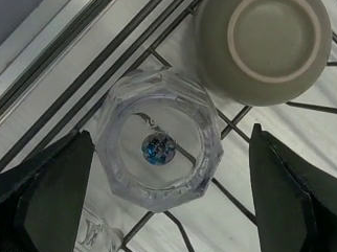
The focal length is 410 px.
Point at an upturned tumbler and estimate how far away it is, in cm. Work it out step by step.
Pixel: (158, 151)
Opposite edges: (96, 149), (218, 132)
Span in the image = sqrt((218 - 96)^2 + (149 - 132)^2) = 123 px
Physical span: about 4.7 cm
Depth = focal length * physical span / span in the image = 410 * 4.7 / 123 = 15.7 cm
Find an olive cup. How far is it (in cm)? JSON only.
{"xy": [264, 43], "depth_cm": 17.0}
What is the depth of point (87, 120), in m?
0.240
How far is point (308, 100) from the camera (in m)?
0.255
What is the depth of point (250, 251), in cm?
25.6
